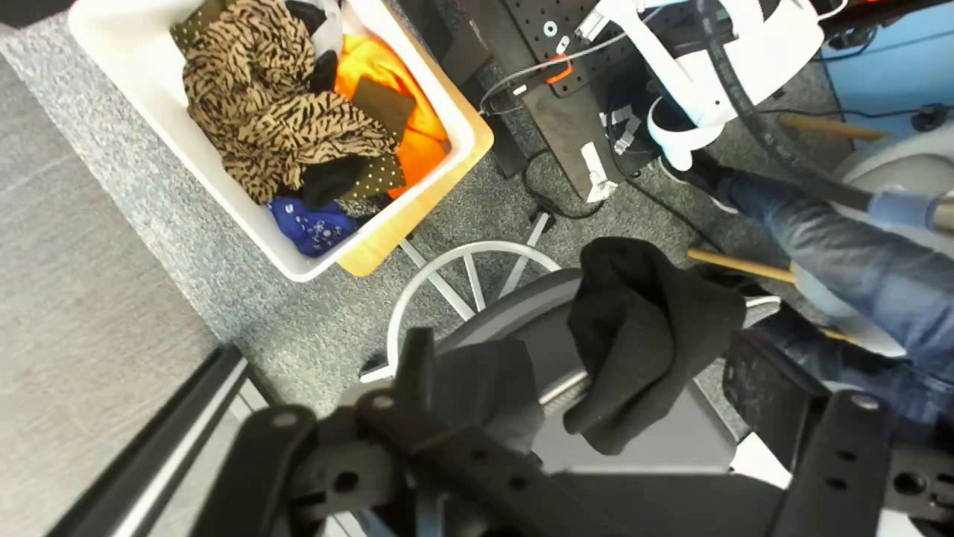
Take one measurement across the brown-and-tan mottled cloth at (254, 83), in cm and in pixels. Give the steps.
Actual size ≈ 21.9 cm
Endpoints: (208, 25), (317, 164)
Size in the image = √((317 - 208)² + (164 - 25)²) = 177 px
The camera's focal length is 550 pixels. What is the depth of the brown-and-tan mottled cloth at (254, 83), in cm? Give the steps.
Depth = focal length × actual size / size in the image = 550 × 21.9 / 177 = 68.1 cm
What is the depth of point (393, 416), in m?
0.110
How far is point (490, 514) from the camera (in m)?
0.079
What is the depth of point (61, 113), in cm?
132.5
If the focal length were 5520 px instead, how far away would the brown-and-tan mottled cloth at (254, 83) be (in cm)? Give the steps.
Depth = focal length × actual size / size in the image = 5520 × 21.9 / 177 = 683.0 cm
